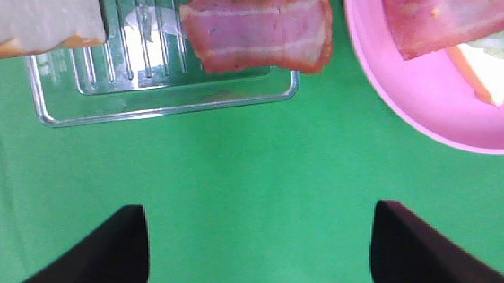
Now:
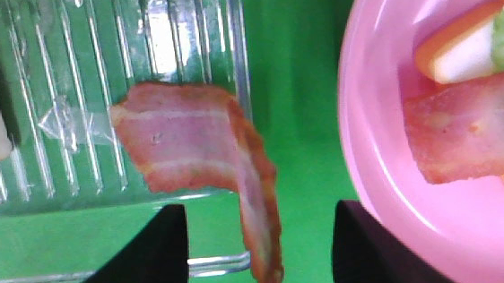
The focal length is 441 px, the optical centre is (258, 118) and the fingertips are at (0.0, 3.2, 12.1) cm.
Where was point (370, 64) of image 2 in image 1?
out of view
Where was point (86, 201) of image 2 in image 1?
[157, 81]
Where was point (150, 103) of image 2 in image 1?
[208, 4]
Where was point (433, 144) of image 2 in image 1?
[407, 28]
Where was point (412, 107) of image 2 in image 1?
[392, 0]
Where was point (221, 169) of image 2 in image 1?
[260, 52]
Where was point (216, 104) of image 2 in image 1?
[255, 5]
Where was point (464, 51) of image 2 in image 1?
out of view
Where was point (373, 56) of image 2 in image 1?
out of view
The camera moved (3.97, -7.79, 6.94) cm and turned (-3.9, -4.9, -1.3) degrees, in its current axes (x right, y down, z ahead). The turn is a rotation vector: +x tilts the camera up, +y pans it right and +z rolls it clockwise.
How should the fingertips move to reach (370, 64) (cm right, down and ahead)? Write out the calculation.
Same point in image 1: out of view, so can't triangulate
Depth ≈ 17.7 cm
Right of the camera = (x − centre x) × depth ÷ focal length = (370 − 258) × 17.7 ÷ 441 = 4.5 cm
Down from the camera = (y − centre y) × depth ÷ focal length = (64 − 118) × 17.7 ÷ 441 = -2.2 cm
Offset = (right, down, depth) − fingertips = (4.5, -2.2, 17.7) − (0.0, 3.2, 12.1) = (4.5, -5.4, 5.6) cm
Between the fingers? no
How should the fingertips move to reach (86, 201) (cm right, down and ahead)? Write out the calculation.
Same point in image 1: (157, 81)
Lens distortion: small
With the camera's turn undone = (157, 81) rotated by (3.9, 4.9, 1.3) degrees = (197, 50)
Parallax in y = 50 − 201 = -151 px
Pixels from centre = 50 − 118 = -68 px
Depth = (focal length × move down − pixels from centre × move ahead) ÷ parallax = (441 × (-7.79) − (-68) × 6.94) ÷ (-151) = (-3435.39 − (-471.92)) ÷ (-151) = -2963.47 ÷ (-151) = 19.6 cm
Right of the camera = (x − centre x) × depth ÷ focal length = (86 − 258) × 19.6 ÷ 441 = -7.6 cm
Down from the camera = (y − centre y) × depth ÷ focal length = (201 − 118) × 19.6 ÷ 441 = 3.7 cm
Offset = (right, down, depth) − fingertips = (-7.6, 3.7, 19.6) − (0.0, 3.2, 12.1) = (-7.6, 0.5, 7.5) cm
Between the fingers? no
